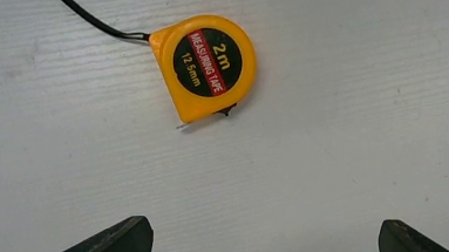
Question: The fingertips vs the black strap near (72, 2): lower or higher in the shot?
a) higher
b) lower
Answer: b) lower

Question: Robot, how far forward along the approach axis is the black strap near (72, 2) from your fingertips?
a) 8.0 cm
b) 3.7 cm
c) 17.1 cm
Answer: c) 17.1 cm

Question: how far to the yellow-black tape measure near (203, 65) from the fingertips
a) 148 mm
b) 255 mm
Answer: a) 148 mm

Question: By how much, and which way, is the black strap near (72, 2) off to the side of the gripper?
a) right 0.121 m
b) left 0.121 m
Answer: b) left 0.121 m

